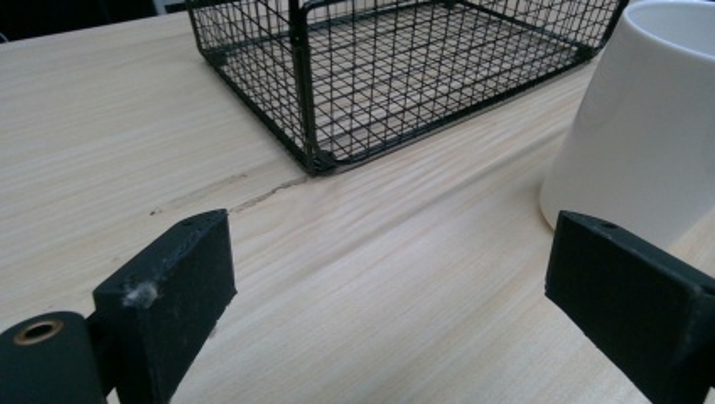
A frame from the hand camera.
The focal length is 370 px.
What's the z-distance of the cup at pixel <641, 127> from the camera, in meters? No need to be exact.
about 0.14 m
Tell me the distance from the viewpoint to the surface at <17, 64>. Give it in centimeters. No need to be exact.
about 32 cm
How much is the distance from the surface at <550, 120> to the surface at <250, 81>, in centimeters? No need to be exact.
about 24 cm
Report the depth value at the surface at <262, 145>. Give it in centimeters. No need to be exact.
about 24 cm
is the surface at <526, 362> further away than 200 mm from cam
no
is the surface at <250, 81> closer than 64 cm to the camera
yes
